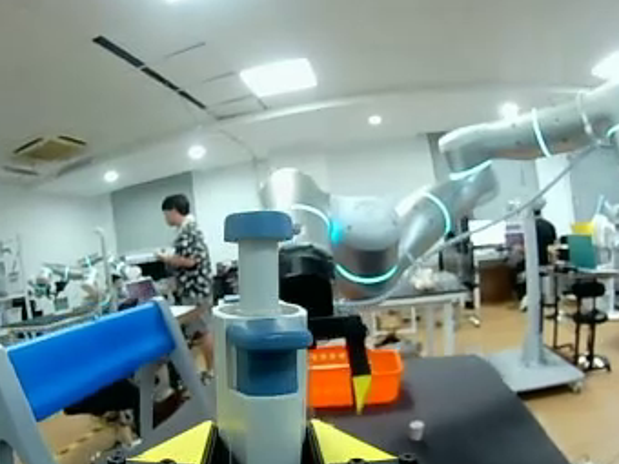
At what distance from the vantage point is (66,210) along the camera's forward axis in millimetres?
5178

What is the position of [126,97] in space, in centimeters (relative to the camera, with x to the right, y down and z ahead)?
(-158.9, -126.5, 305.6)

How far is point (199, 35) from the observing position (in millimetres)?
2406

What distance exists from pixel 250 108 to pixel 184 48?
1530 mm

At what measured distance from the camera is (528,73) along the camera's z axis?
3476mm

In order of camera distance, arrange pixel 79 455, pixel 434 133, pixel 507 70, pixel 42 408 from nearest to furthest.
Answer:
pixel 42 408
pixel 79 455
pixel 507 70
pixel 434 133

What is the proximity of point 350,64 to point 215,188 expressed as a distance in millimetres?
3192

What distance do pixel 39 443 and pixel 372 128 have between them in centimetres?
517.9

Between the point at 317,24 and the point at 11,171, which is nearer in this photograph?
the point at 317,24

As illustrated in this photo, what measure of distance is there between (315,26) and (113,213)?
4792mm

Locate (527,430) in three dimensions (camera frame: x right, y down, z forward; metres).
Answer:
(0.356, 0.293, 0.480)

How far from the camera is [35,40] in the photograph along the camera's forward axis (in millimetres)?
1790

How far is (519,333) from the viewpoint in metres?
3.404

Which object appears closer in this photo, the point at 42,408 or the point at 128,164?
the point at 42,408

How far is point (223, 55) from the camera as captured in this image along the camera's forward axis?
2778 mm

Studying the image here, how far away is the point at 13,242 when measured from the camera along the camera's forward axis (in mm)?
3974

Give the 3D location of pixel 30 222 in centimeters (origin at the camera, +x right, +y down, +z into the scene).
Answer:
(-386.6, -24.7, 439.0)

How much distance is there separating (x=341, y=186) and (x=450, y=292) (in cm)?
371.3

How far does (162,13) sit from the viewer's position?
6.671ft

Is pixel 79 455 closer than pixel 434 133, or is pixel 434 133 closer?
pixel 79 455

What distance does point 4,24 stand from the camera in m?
1.500

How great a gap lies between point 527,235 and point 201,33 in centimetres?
262.0

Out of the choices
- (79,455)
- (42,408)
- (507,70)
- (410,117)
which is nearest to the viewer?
(42,408)
